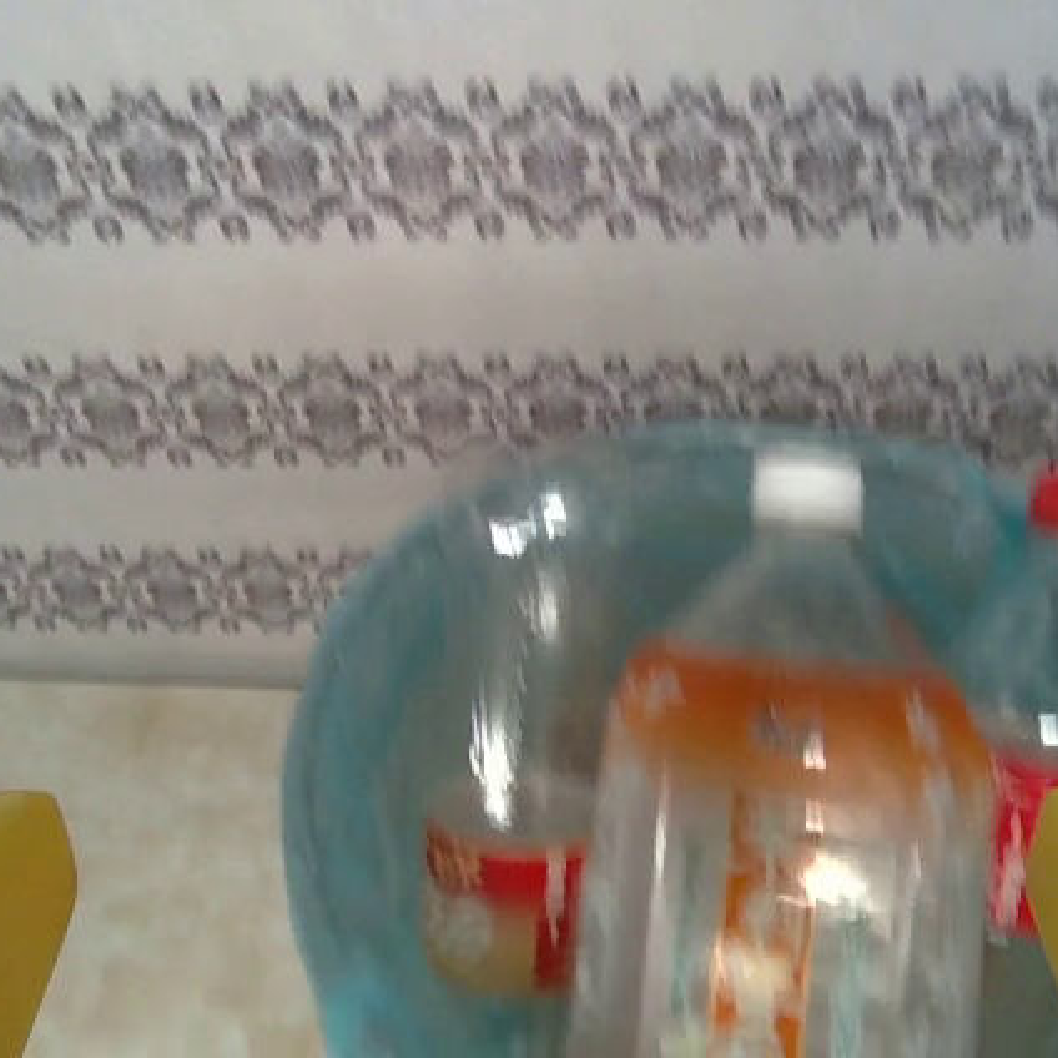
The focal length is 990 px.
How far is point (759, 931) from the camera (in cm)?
23.1
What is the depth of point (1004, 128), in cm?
41.4
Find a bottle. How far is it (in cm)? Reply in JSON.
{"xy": [782, 897], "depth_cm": 23.1}
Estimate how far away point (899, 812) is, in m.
0.231
